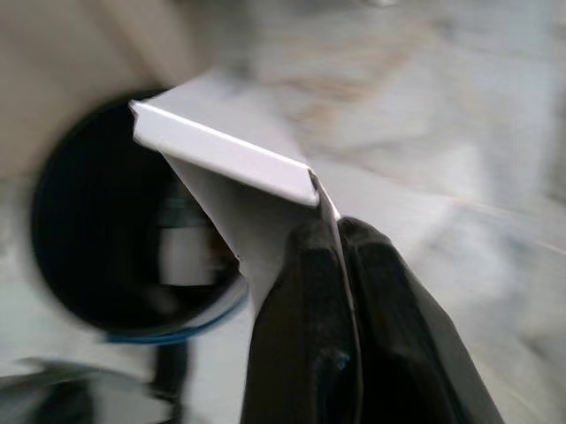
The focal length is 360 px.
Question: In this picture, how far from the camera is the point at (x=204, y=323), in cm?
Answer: 42

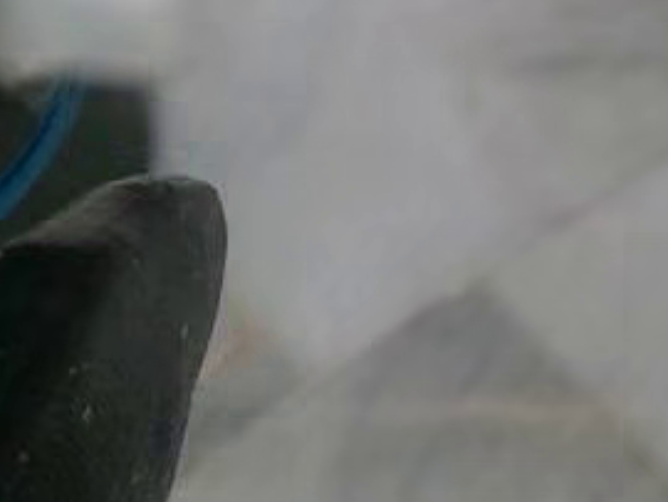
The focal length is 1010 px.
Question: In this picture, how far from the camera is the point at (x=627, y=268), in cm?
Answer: 62

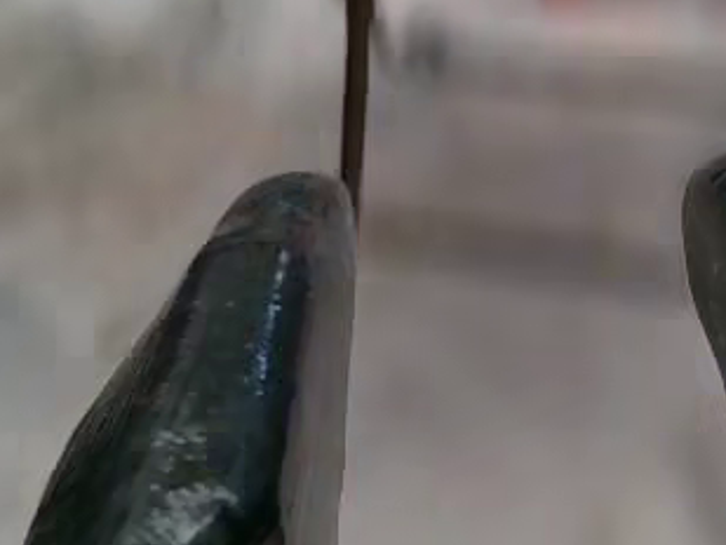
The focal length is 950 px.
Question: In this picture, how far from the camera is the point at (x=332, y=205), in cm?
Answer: 9

